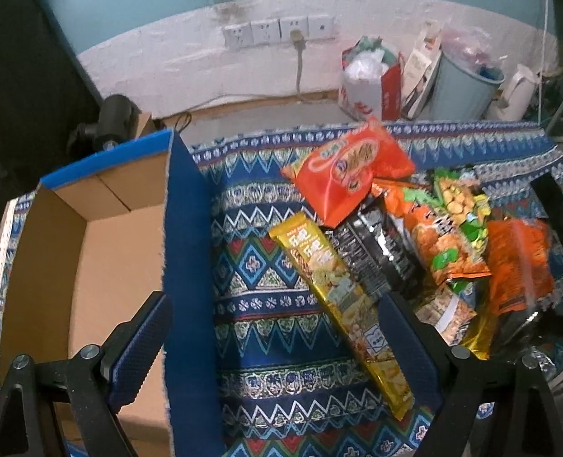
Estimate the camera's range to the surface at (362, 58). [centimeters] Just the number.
64.7
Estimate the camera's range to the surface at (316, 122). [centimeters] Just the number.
88.8
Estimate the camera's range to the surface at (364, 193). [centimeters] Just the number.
30.4
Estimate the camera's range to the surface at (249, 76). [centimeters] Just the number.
82.7
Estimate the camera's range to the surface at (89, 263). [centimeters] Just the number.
32.0
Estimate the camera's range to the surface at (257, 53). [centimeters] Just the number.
75.2
